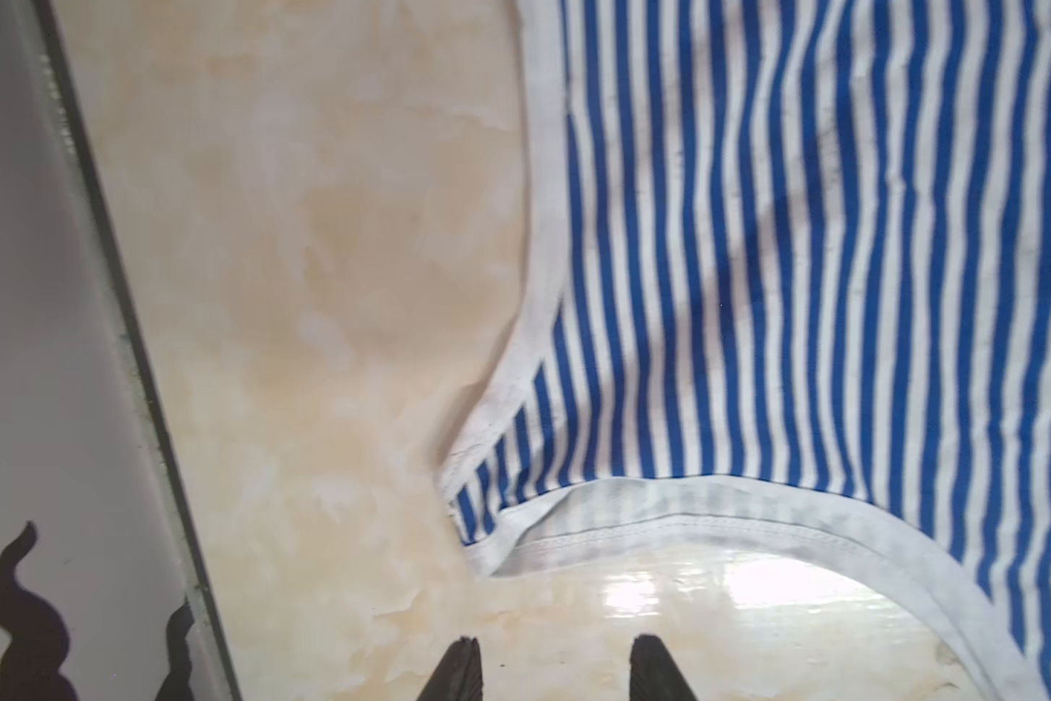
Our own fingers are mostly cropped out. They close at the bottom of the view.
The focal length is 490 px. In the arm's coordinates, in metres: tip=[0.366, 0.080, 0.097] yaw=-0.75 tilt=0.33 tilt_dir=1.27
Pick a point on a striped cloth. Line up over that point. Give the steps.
Striped cloth: pixel (883, 285)
Going straight down, the gripper lands at: (580, 505)
Gap right in the image ~ 0.093 m
Gap up in the image ~ 0.072 m
Image right, in the arm's axes = (cos(yaw), sin(yaw)) = (cos(-0.75), sin(-0.75)) = (0.732, -0.682)
Image up, in the arm's axes = (-sin(yaw), cos(yaw)) = (0.682, 0.732)
Move = gap right * image right + gap up * image up = 0.093 * (0.732, -0.682) + 0.072 * (0.682, 0.732) = (0.117, -0.011) m
Target = tip + move = (0.366, 0.080) + (0.117, -0.011) = (0.483, 0.069) m
Distance to move = sqrt(0.117**2 + (-0.011)**2) = 0.118 m
Lined up before the move (within 0.02 m)? 0.118 >= 0.02, so no
